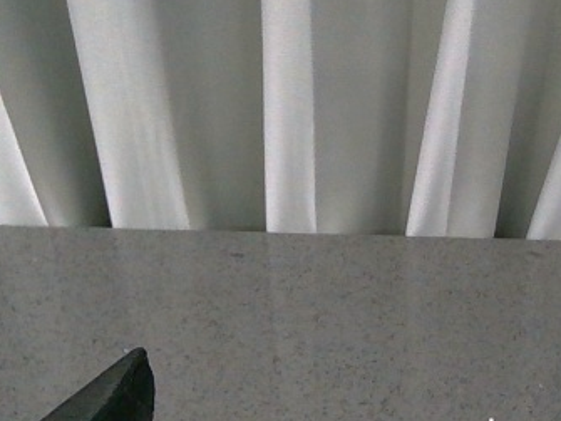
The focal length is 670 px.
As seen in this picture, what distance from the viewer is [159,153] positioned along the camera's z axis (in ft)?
2.04

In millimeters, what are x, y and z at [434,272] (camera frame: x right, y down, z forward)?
(139, 56, 591)

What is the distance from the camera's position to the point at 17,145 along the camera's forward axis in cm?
62.6

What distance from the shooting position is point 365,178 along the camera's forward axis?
63.1cm

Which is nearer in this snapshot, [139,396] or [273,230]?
[139,396]

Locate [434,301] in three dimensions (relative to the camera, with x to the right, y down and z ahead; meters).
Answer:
(0.131, 0.077, 0.556)

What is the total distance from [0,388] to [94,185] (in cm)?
25.2

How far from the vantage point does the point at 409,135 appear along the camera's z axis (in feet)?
1.99

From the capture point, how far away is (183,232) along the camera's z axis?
67.2cm

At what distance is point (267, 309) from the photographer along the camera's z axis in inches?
21.97

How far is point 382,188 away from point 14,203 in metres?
0.36

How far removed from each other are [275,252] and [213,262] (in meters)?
0.06

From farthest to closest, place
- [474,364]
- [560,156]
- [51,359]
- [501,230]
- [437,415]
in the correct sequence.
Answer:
[501,230]
[560,156]
[51,359]
[474,364]
[437,415]

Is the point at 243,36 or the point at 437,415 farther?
the point at 243,36

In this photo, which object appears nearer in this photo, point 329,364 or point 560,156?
point 329,364

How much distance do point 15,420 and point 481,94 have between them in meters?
0.42

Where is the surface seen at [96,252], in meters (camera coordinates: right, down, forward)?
(-0.170, 0.040, 0.649)

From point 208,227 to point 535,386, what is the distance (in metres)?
0.36

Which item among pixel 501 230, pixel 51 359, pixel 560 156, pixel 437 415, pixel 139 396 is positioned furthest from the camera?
pixel 501 230

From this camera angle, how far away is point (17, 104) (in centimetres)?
60.9

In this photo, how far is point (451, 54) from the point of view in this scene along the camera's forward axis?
1.694 ft

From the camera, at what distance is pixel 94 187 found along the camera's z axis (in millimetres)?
698

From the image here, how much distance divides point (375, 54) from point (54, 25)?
277 mm
